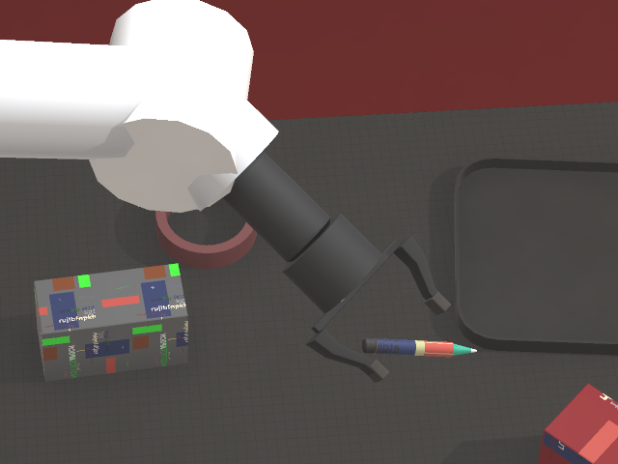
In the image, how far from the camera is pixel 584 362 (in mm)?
2531

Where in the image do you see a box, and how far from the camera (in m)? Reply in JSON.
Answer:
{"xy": [111, 322], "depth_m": 2.450}

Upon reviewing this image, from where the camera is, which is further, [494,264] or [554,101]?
[554,101]

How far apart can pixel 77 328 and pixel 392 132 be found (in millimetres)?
413

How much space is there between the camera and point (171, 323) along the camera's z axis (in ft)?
8.079

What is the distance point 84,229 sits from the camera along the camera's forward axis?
8.547 ft

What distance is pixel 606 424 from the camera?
239.7 centimetres

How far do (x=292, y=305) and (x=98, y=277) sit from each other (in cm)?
19.0

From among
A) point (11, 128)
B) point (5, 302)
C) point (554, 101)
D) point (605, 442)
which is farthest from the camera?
point (554, 101)

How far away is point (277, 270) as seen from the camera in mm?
2584

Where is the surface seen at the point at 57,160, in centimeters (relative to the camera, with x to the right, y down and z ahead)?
(-23.9, -6.7, 265.4)

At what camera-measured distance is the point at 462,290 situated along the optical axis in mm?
2573

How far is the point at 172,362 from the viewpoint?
8.234 feet

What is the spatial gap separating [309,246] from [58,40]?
1.574 metres

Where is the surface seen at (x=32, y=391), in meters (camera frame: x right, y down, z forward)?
(-0.246, 0.142, 2.492)

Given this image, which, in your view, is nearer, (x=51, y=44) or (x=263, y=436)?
(x=51, y=44)

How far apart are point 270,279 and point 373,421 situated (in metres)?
0.180

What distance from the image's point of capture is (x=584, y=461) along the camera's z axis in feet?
7.809
